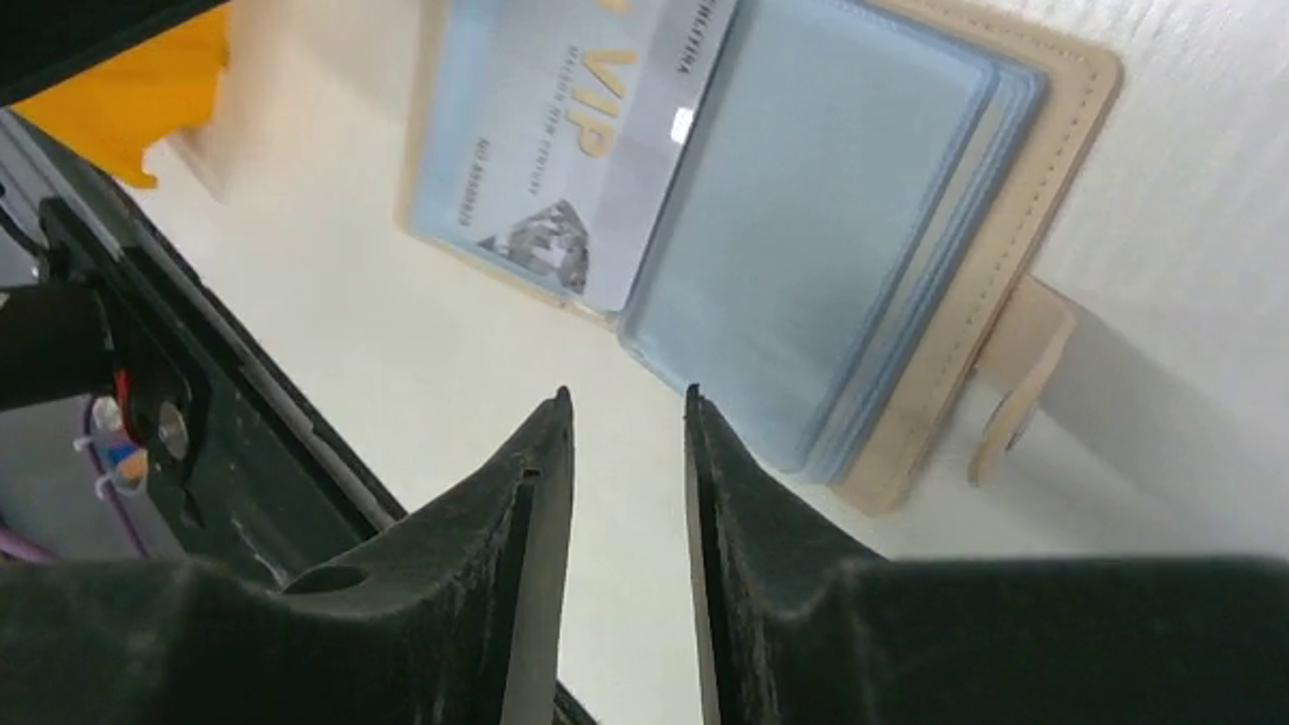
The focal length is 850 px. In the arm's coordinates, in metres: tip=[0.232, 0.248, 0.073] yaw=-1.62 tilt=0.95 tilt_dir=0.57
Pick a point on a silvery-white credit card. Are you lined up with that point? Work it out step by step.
Silvery-white credit card: pixel (593, 112)
Spot straight below the gripper: (790, 365)
Offset right in the picture ~ -0.059 m
Offset up in the picture ~ 0.060 m
Picture right, in the arm's axes = (cos(yaw), sin(yaw)) = (cos(-1.62), sin(-1.62)) = (-0.049, -0.999)
Picture up, in the arm's axes = (-sin(yaw), cos(yaw)) = (0.999, -0.049)
Move = offset right * picture right + offset up * picture up = -0.059 * (-0.049, -0.999) + 0.060 * (0.999, -0.049) = (0.063, 0.056) m
New position = tip + move = (0.232, 0.248) + (0.063, 0.056) = (0.295, 0.304) m
Length of the move = sqrt(0.063**2 + 0.056**2) = 0.084 m
Lined up (within 0.02 m)? 0.084 >= 0.02, so no
